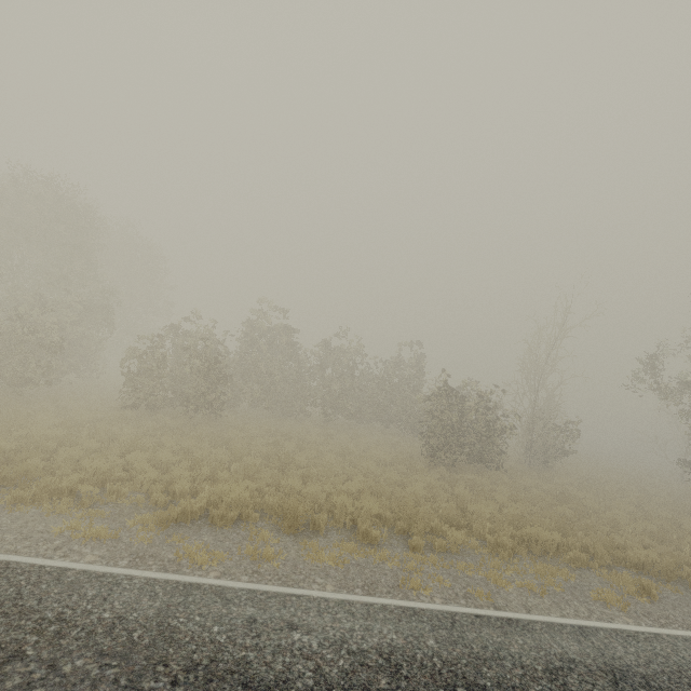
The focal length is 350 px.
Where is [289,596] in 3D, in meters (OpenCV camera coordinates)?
(-0.86, 3.90, 5.37)

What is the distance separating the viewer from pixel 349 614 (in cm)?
517

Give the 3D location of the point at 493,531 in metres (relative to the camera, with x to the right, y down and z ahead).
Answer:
(4.30, 5.40, 10.02)

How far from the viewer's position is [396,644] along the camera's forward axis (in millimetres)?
4719

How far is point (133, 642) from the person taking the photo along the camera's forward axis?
156 inches

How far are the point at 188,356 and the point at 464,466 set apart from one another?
14.7 m

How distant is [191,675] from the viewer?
3678 mm

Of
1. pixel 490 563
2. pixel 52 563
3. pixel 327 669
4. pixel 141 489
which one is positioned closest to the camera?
pixel 327 669

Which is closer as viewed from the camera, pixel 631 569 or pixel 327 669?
pixel 327 669

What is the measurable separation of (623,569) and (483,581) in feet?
16.6

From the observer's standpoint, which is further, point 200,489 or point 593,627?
point 200,489

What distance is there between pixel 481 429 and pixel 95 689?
16639mm

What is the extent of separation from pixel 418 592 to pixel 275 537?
309 centimetres

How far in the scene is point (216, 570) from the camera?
5.91 meters

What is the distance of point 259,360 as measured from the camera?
20734 mm

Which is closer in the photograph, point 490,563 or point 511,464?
point 490,563

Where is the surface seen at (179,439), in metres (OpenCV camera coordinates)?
(-6.26, 3.57, 13.05)

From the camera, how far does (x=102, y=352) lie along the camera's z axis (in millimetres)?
30641

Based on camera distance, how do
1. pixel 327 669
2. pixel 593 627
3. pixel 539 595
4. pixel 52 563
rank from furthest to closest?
pixel 539 595, pixel 593 627, pixel 52 563, pixel 327 669

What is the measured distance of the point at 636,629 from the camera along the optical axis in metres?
6.22

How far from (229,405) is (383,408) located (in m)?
10.6

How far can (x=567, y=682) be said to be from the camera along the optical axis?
4566mm
